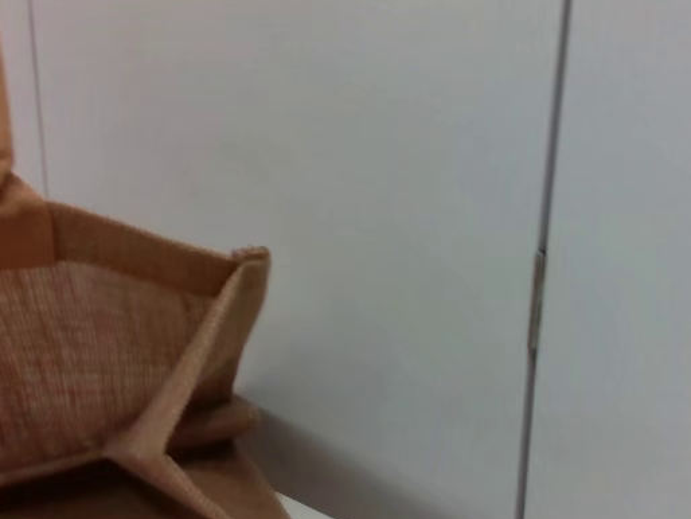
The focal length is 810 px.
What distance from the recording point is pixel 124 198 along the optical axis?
21.80 inches

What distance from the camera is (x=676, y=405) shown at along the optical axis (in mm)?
328

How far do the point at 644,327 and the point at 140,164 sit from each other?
0.339m

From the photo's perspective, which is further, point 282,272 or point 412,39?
point 282,272

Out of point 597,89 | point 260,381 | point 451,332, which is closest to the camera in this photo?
point 597,89

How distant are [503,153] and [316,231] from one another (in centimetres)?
12.5

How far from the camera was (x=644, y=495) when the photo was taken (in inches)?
13.57

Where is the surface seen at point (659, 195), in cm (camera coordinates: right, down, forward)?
(11.7, -2.4, 31.2)

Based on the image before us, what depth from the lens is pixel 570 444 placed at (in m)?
0.358

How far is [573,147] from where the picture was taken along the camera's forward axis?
12.80 inches

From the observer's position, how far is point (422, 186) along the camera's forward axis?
37.9 centimetres

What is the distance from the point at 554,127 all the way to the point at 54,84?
0.392 meters

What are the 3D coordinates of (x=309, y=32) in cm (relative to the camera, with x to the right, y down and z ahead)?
(-1.8, -11.2, 40.6)

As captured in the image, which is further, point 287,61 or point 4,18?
point 4,18

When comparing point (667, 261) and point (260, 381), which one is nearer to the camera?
point (667, 261)

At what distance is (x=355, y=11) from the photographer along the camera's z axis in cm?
38.2

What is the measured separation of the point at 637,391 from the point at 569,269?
56 mm

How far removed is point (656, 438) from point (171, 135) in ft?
1.070

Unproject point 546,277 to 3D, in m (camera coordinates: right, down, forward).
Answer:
(0.084, 0.008, 0.346)

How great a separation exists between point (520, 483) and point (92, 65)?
1.255ft

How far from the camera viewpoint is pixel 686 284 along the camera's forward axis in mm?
314

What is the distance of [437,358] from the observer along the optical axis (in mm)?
397

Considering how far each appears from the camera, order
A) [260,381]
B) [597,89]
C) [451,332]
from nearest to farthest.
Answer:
[597,89] → [451,332] → [260,381]
